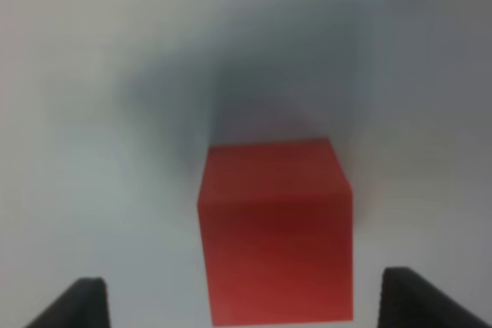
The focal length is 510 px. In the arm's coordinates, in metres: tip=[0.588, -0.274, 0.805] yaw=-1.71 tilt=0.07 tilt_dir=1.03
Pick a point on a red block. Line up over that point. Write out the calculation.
Red block: at (276, 234)
Where the gripper would land: (239, 265)
Offset right in the picture ≈ 0.009 m
Offset up in the picture ≈ 0.009 m
Picture right, in the arm's axes = (cos(yaw), sin(yaw)) = (cos(-1.71), sin(-1.71)) = (-0.139, -0.990)
Picture up, in the arm's axes = (-sin(yaw), cos(yaw)) = (0.990, -0.139)
Move = offset right × picture right + offset up × picture up = 0.009 × (-0.139, -0.990) + 0.009 × (0.990, -0.139) = (0.008, -0.010) m
New position = tip + move = (0.588, -0.274) + (0.008, -0.010) = (0.596, -0.284) m
Distance to move = √(0.008² + (-0.010)²) = 0.013 m
Lined up to begin with (within 0.02 m)? 0.013 < 0.02, so yes
